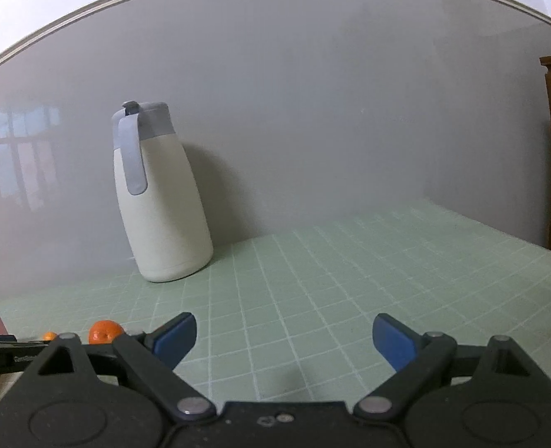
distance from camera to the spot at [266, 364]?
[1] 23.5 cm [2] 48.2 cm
1
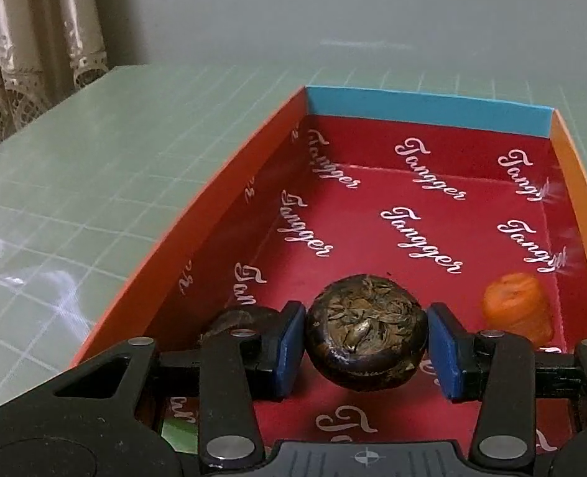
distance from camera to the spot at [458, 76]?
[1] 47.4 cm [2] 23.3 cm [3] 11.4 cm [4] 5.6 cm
1
